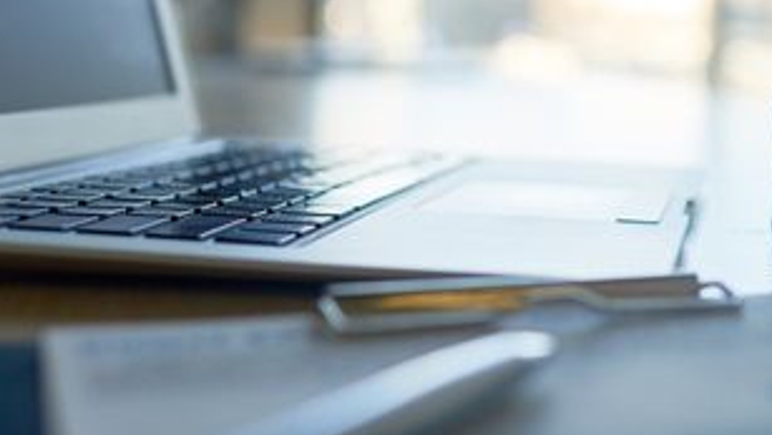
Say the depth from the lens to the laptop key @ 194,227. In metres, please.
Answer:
approx. 0.505 metres
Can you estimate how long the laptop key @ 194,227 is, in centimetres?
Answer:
approx. 2.3 centimetres
